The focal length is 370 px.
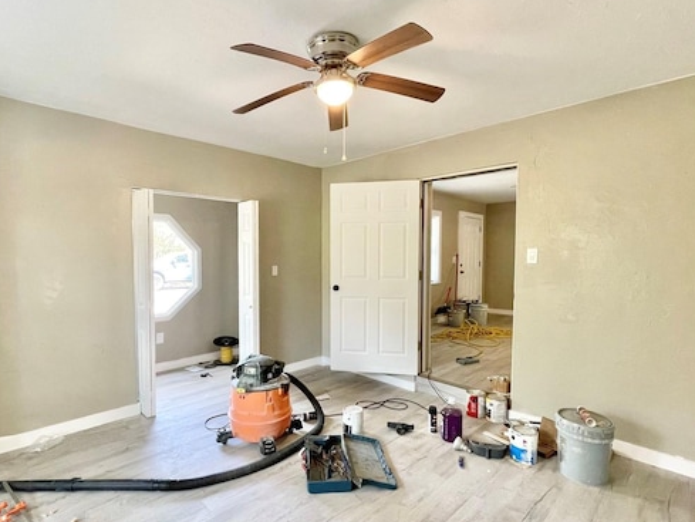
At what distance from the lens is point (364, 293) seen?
13.1 ft

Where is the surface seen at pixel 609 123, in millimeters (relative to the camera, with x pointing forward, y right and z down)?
(2661, 1803, -953)

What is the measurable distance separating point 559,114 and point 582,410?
2.12 metres

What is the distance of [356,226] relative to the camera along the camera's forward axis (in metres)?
4.00

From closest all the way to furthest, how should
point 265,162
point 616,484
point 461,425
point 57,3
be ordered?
point 57,3 → point 616,484 → point 461,425 → point 265,162

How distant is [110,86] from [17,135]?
0.85 meters

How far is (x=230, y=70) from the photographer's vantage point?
215cm

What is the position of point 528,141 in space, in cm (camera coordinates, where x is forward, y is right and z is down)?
(304, 144, -96)

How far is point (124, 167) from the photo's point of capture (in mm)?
2992

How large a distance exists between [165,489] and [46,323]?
1.58 meters

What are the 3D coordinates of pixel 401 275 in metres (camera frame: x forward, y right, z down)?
(3.85, 0.55, 0.15)

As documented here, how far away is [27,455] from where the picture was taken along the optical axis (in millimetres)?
2384

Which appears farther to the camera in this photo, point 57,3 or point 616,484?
point 616,484

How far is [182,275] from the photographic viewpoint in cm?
462

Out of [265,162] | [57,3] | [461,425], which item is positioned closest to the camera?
[57,3]

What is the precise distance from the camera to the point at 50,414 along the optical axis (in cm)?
261

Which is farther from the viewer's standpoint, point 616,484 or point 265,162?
point 265,162

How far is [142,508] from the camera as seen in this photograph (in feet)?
6.25

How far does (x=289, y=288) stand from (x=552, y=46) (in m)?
3.26

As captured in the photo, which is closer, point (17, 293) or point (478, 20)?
point (478, 20)

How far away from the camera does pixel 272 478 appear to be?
221 centimetres

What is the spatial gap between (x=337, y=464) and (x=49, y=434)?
2.19m

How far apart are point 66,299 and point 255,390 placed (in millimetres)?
1641
